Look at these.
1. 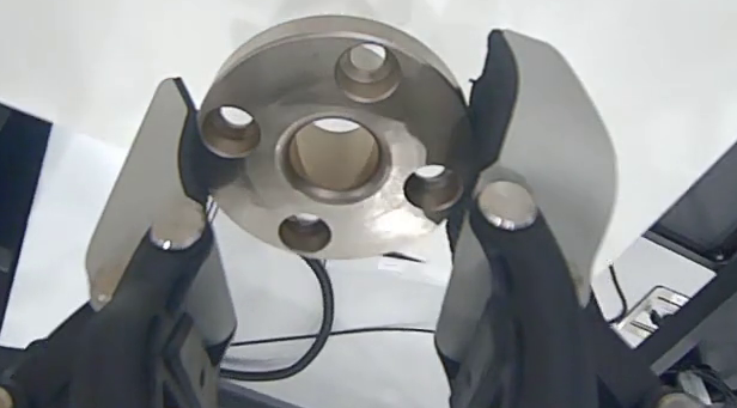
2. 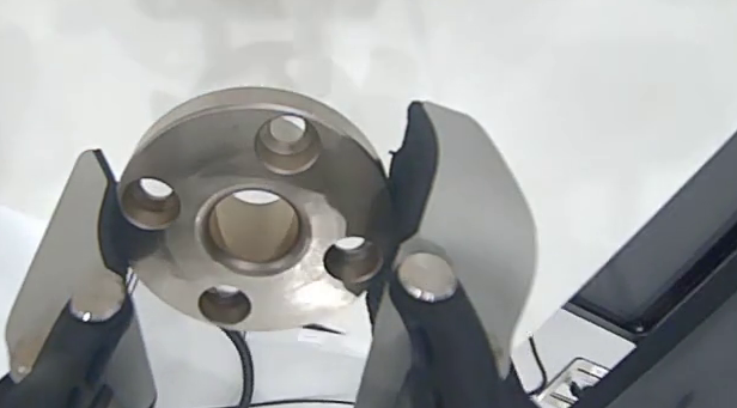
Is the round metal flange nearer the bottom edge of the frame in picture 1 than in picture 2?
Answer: no
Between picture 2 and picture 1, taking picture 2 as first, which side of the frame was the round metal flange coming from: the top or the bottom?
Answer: the bottom
